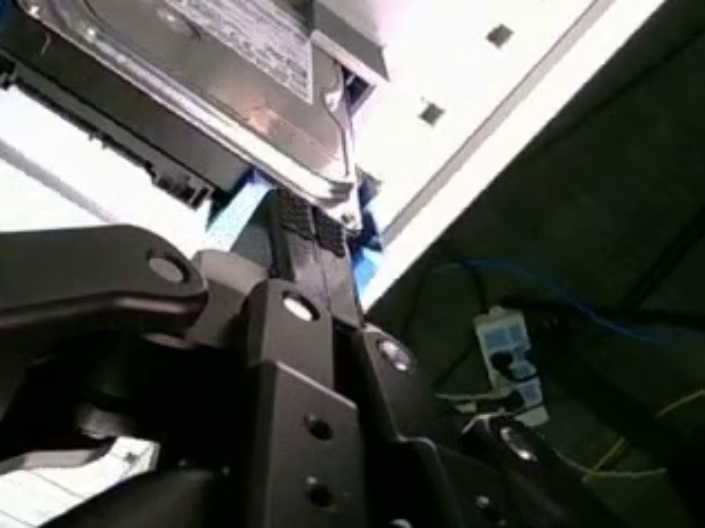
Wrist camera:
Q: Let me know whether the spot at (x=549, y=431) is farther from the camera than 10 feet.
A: nope
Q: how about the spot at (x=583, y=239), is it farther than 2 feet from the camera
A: yep
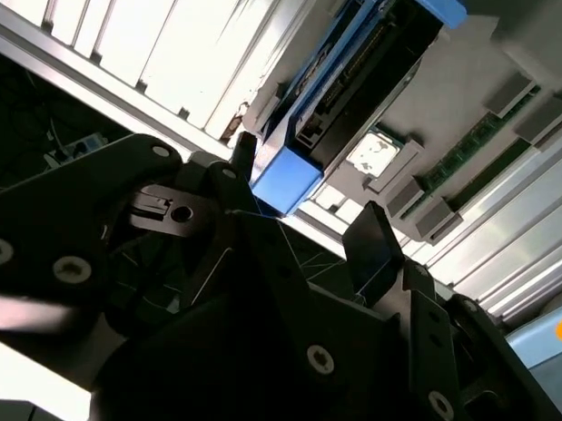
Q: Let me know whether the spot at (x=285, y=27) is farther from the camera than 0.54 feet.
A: yep
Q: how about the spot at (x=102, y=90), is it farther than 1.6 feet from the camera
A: nope
